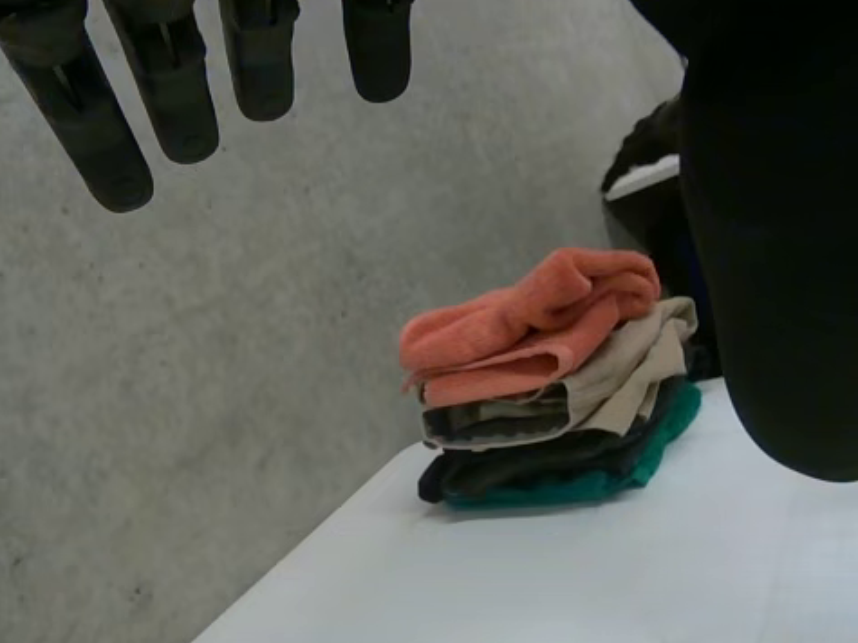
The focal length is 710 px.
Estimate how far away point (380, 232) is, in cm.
107.6
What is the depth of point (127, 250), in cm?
75.8
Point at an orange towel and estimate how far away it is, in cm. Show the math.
Position in the image: (504, 344)
Opposite edges: (409, 385), (653, 268)
Size in pixels = √((653 - 409)² + (385 - 268)²) = 271 px
Real size ≈ 24.6 cm
Depth = focal length × real size / size in pixels = 710 × 24.6 / 271 = 64.5 cm
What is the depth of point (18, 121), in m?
0.698
